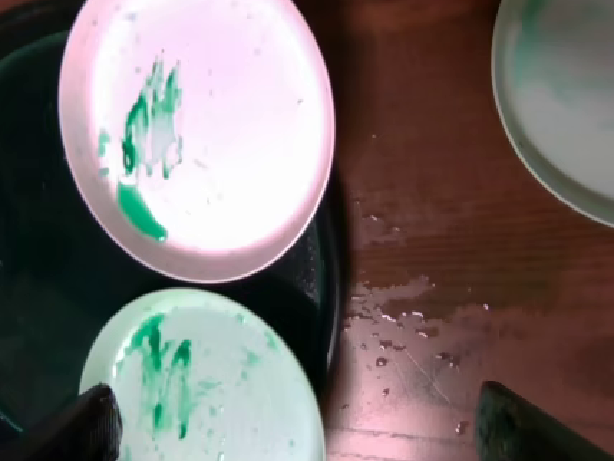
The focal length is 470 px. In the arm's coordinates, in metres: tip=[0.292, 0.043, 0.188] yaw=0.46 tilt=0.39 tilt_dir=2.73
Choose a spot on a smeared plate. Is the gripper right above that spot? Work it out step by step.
Smeared plate: pixel (198, 108)
Spot straight below the gripper: (372, 269)
Gap right in the image ≈ -0.104 m
Gap up in the image ≈ 0.095 m
Image right, in the arm's axes = (cos(yaw), sin(yaw)) = (cos(0.46), sin(0.46)) = (0.896, 0.444)
Image up, in the arm's axes = (-sin(yaw), cos(yaw)) = (-0.444, 0.896)
Move = gap right · image right + gap up · image up = -0.104 · (0.896, 0.444) + 0.095 · (-0.444, 0.896) = (-0.135, 0.039) m
Goal = tip + move = (0.292, 0.043) + (-0.135, 0.039) = (0.157, 0.082) m
Distance to move = √((-0.135)² + 0.039²) = 0.141 m
Lined up (within 0.02 m)? 0.141 ≥ 0.02, so no
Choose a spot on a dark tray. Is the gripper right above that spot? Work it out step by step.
Dark tray: pixel (16, 277)
Spot straight below the gripper: (372, 269)
Gap right in the image ≈ -0.271 m
Gap up in the image ≈ -0.021 m
Image right, in the arm's axes = (cos(yaw), sin(yaw)) = (cos(0.46), sin(0.46)) = (0.896, 0.444)
Image up, in the arm's axes = (-sin(yaw), cos(yaw)) = (-0.444, 0.896)
Move = gap right · image right + gap up · image up = -0.271 · (0.896, 0.444) + (-0.021) · (-0.444, 0.896) = (-0.233, -0.139) m
Goal = tip + move = (0.292, 0.043) + (-0.233, -0.139) = (0.059, -0.096) m
Distance to move = √((-0.233)² + (-0.139)²) = 0.271 m
Lined up (within 0.02 m)? 0.271 ≥ 0.02, so no
